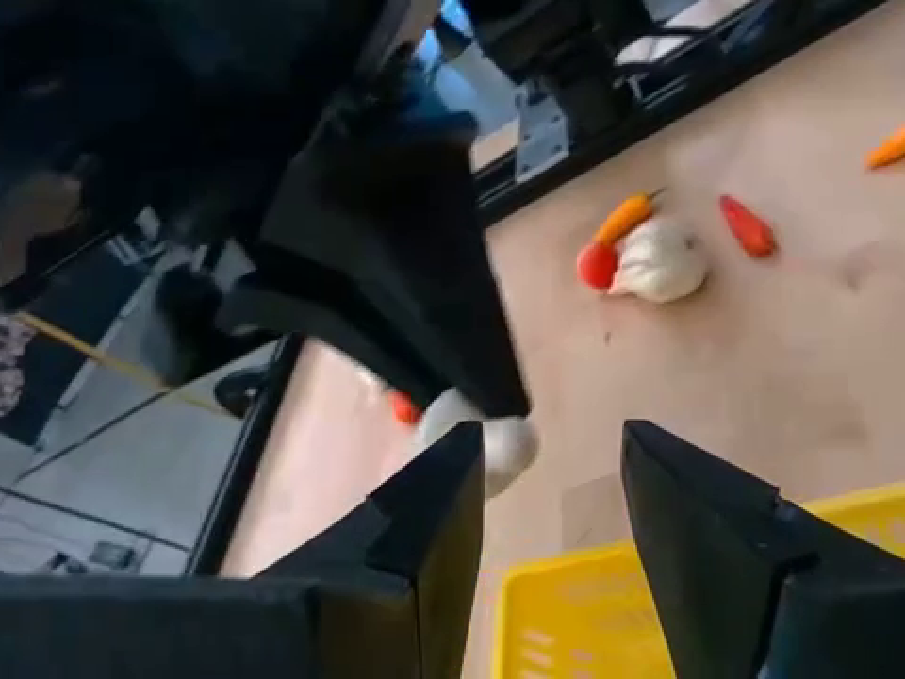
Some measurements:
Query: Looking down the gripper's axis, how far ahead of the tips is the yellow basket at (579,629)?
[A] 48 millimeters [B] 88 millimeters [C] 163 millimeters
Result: [B] 88 millimeters
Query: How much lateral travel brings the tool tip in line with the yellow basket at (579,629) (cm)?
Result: right by 1.8 centimeters
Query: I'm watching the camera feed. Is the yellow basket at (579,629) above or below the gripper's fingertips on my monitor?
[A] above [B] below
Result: [B] below
